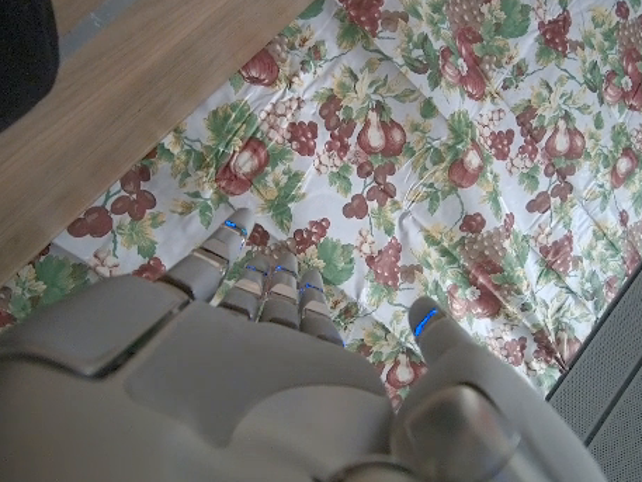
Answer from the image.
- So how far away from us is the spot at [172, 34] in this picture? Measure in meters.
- 0.302 meters
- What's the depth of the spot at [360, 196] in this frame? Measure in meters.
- 0.561 meters
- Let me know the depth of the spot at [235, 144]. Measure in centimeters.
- 48.6 centimeters
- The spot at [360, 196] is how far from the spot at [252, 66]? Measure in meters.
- 0.260 meters
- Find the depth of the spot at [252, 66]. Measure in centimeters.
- 49.2 centimeters
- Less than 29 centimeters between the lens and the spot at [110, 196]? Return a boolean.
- False
